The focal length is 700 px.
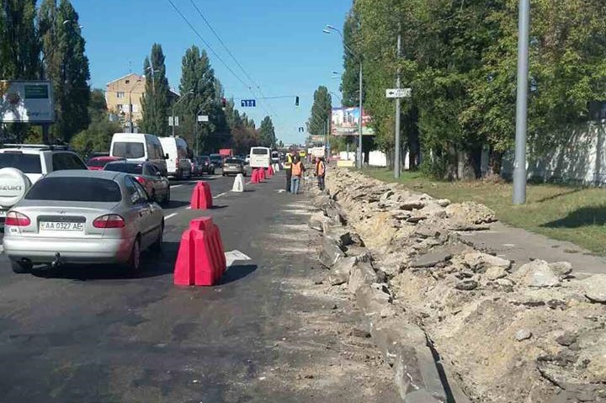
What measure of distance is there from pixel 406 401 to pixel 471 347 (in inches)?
66.8

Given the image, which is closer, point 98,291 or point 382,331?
point 382,331

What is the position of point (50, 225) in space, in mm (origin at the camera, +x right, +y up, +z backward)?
(-3494, -326, -9695)

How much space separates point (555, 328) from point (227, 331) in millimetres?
3263

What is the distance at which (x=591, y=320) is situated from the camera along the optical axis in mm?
6363

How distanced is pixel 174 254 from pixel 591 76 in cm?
1462

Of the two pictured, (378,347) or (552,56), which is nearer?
(378,347)

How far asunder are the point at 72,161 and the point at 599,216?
12.3 metres

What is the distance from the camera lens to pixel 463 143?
29797 millimetres

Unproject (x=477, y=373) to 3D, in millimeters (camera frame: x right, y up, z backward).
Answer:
(1483, -1465, -5961)

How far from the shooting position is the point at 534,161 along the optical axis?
29.0 m

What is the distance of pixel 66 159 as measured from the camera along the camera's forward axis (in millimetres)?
16938

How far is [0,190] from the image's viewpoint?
578 inches

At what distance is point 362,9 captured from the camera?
3356 centimetres

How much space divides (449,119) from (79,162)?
16.6 metres

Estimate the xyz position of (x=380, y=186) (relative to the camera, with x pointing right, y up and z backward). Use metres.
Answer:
(3.26, 0.63, -29.41)

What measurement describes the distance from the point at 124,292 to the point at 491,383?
17.5ft

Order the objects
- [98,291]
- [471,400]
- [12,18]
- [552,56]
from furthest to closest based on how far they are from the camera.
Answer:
[12,18], [552,56], [98,291], [471,400]

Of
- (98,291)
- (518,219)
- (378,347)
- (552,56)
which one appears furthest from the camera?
(552,56)

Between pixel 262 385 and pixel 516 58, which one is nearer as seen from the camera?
pixel 262 385

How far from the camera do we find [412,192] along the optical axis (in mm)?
26812

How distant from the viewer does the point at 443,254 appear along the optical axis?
1059 centimetres

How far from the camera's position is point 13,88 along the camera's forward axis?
44.5 m
